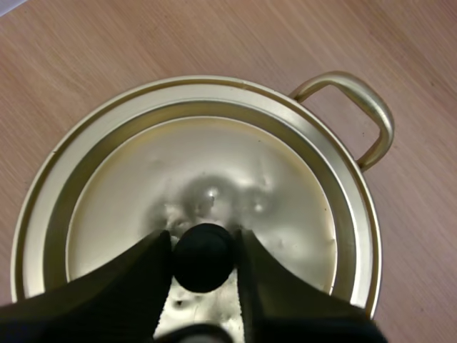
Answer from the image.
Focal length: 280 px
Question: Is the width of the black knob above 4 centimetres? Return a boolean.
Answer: False

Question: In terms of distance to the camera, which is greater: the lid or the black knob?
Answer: The lid, by depth.

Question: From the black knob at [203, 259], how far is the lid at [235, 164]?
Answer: About 5.2 centimetres, straight-line.

